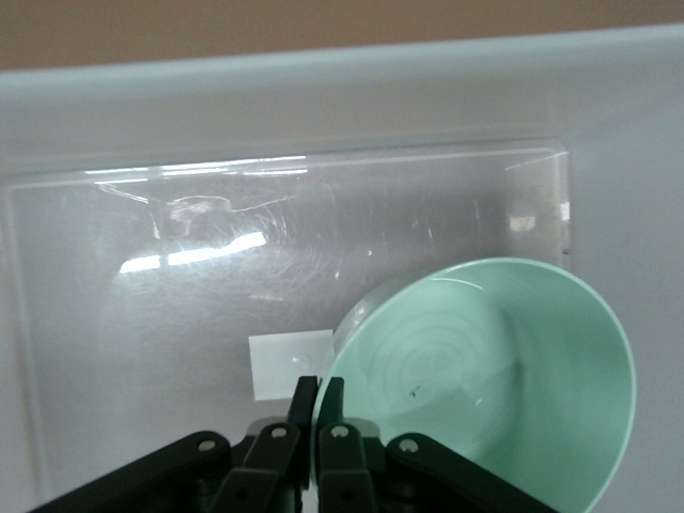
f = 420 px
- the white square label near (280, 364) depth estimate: 230 mm
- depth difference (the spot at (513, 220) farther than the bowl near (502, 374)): 39 mm
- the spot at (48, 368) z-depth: 226 mm
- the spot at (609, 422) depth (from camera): 147 mm
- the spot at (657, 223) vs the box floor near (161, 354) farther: the box floor near (161, 354)
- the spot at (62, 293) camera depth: 224 mm
